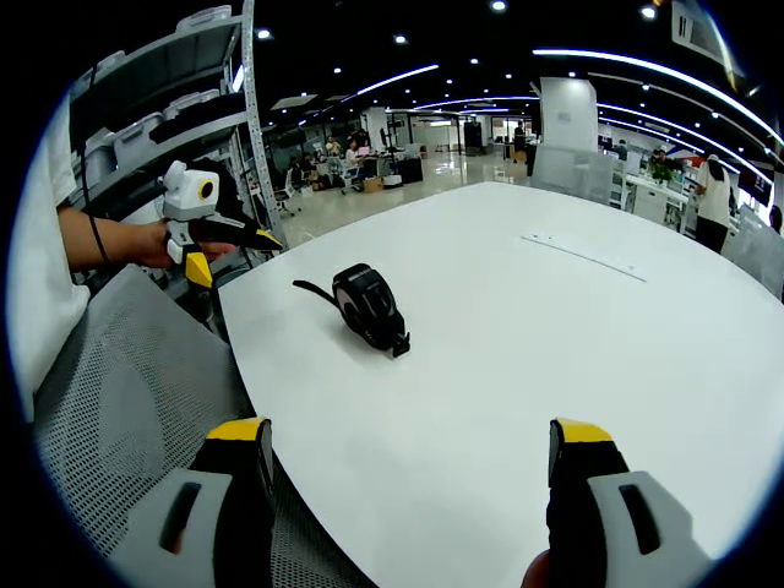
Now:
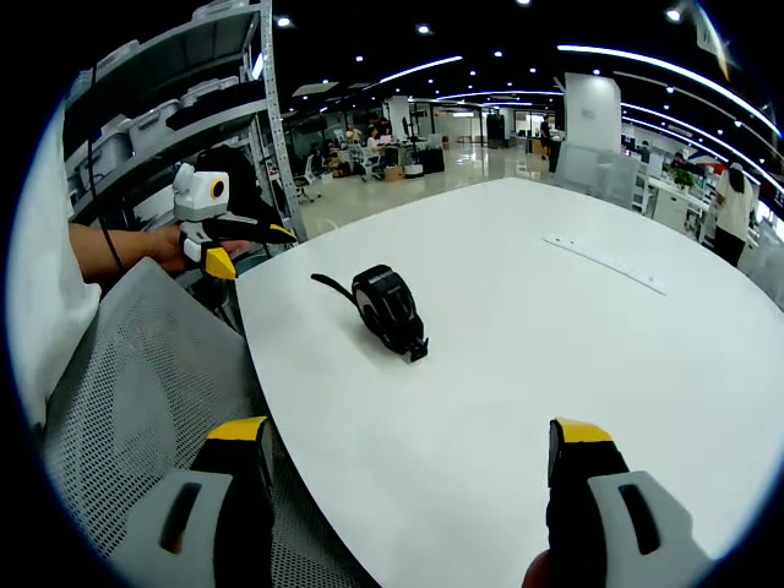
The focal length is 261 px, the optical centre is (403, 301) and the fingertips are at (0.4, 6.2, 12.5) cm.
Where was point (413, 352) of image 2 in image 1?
[395, 347]
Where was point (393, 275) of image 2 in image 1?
[372, 271]
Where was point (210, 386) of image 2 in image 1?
[196, 389]
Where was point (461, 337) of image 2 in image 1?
[442, 333]
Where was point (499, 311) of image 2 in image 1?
[479, 307]
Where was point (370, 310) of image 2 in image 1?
[351, 308]
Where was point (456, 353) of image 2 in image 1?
[438, 349]
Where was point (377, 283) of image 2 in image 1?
[357, 280]
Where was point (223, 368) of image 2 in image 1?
[209, 370]
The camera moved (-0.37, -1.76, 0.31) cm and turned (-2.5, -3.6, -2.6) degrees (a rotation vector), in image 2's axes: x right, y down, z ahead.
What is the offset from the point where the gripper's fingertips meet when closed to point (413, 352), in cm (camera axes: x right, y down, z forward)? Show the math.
In image 1: (395, 347)
Lens distortion: small
With the camera's turn undone = (395, 347) rotated by (2.5, 3.6, 2.6) degrees = (410, 335)
Parallax in y = 335 - 352 = -17 px
Pixels from centre = 335 - 301 = 34 px
Depth = (focal length × move down - pixels from centre × move ahead) / parallax = (261 × (-1.76) - 34 × 0.31) / (-17) = (-459.36 - 10.54) / (-17) = -469.9 / (-17) = 27.6 cm
Right of the camera = (x - centre x) × depth / focal length = (413 - 403) × 27.6 / 261 = 1.1 cm
Down from the camera = (y - centre y) × depth / focal length = (352 - 301) × 27.6 / 261 = 5.4 cm
From the fingertips = (right, down, depth) - fingertips = (1.1, 5.4, 27.6) - (0.4, 6.2, 12.5) = (0.7, -0.8, 15.1) cm
Is that point where the fingertips would close? no
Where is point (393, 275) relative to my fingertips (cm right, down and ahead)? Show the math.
In image 1: (372, 271)
Lens distortion: small
With the camera's turn undone = (372, 271) rotated by (2.5, 3.6, 2.6) degrees = (390, 259)
Parallax in y = 259 - 275 = -16 px
Pixels from centre = 259 - 301 = -42 px
Depth = (focal length × move down - pixels from centre × move ahead) / parallax = (261 × (-1.76) - (-42) × 0.31) / (-16) = (-459.36 - (-13.02)) / (-16) = -446.34 / (-16) = 27.9 cm
Right of the camera = (x - centre x) × depth / focal length = (393 - 403) × 27.9 / 261 = -1.1 cm
Down from the camera = (y - centre y) × depth / focal length = (275 - 301) × 27.9 / 261 = -2.8 cm
From the fingertips = (right, down, depth) - fingertips = (-1.1, -2.8, 27.9) - (0.4, 6.2, 12.5) = (-1.5, -9.0, 15.4) cm
Is that point where the fingertips would close? no
